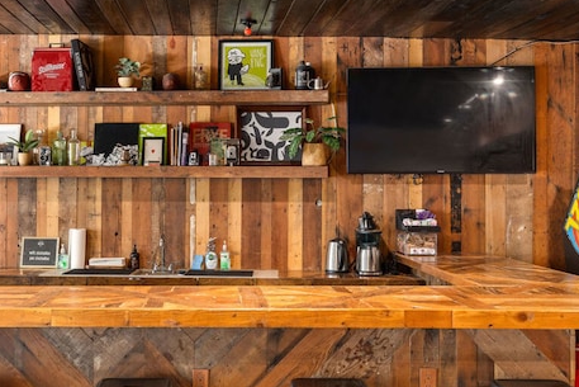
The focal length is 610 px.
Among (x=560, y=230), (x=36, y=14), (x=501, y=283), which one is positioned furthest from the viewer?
(x=560, y=230)

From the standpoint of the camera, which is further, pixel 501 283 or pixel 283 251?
pixel 283 251

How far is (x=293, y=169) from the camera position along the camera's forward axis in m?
4.02

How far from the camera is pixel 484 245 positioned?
4.36m

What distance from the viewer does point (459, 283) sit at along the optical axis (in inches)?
113

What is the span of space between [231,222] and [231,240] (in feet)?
0.41

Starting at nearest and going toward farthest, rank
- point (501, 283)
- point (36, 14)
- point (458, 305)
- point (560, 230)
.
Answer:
point (458, 305) < point (501, 283) < point (36, 14) < point (560, 230)

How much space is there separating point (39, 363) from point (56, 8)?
218cm

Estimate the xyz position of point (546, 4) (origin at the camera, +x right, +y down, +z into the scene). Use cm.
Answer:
(144, -106, 354)

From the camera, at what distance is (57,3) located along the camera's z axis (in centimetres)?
345

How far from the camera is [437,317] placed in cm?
210

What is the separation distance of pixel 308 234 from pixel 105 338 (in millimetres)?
2141

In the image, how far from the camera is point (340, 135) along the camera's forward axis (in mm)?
4275

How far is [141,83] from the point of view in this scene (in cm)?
419

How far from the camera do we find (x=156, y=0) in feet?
11.2

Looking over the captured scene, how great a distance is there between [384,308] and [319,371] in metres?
0.47

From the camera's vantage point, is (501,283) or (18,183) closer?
(501,283)

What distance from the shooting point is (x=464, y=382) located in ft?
8.15

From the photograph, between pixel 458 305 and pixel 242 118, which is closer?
pixel 458 305

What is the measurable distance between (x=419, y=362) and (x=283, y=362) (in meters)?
0.55

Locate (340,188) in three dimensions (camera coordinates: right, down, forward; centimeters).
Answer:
(35, -4, 433)

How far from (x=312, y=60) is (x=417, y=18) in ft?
2.66

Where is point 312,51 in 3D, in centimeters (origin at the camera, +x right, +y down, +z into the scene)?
(16, -99, 431)
